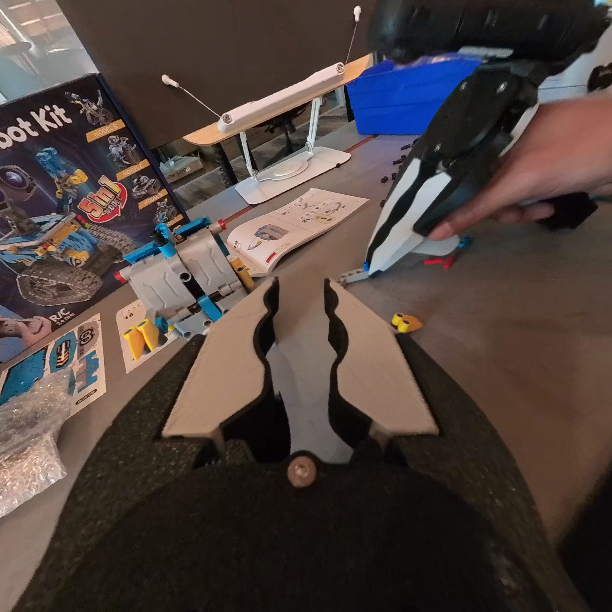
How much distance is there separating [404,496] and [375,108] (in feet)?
2.122

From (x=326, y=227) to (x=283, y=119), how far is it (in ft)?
8.231

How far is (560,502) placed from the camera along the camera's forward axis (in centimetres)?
12.1

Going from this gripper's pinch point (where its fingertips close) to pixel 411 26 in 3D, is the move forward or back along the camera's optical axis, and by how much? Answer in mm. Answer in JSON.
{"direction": "back", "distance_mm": 21}

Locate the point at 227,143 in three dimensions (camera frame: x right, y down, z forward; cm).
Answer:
(-100.3, -207.8, 329.2)

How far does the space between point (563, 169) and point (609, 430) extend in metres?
0.151

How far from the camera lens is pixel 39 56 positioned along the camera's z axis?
2473mm

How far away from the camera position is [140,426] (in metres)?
0.064

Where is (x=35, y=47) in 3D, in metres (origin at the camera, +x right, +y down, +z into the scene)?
(-2.576, -2.467, 2.446)

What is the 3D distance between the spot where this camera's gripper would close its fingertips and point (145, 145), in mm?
359

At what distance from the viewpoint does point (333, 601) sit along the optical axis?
3.7 cm

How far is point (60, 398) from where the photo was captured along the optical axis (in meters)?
0.236

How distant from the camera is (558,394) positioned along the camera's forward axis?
150 millimetres

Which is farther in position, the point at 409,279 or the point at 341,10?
the point at 341,10

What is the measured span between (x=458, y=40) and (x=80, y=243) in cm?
44.2

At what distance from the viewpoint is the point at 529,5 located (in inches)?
5.04

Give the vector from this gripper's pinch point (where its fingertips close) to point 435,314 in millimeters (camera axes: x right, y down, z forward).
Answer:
(105, 22, 57)

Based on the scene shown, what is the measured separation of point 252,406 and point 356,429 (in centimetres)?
2.9

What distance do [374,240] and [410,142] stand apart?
14.07 inches

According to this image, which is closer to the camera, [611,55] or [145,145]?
[145,145]

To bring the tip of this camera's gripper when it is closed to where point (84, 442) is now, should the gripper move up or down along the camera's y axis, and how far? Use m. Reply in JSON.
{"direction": "down", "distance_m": 0.133}

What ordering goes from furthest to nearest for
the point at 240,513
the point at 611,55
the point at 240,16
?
the point at 611,55, the point at 240,16, the point at 240,513

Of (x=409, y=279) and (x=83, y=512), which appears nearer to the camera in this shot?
(x=83, y=512)

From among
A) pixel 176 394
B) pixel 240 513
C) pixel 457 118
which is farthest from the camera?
pixel 457 118

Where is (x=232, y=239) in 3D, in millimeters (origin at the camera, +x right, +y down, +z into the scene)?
(-111, -100, 387)

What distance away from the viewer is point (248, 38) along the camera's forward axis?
359 millimetres

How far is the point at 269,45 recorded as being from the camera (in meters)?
0.367
